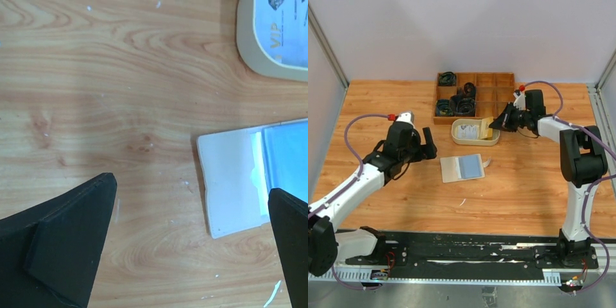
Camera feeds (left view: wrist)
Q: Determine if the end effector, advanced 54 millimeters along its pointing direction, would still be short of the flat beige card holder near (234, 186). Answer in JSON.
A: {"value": true}
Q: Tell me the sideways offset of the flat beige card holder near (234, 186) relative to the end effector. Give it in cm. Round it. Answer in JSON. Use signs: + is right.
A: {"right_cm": 5}
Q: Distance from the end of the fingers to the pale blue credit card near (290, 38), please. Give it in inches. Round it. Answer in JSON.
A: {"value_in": 9}
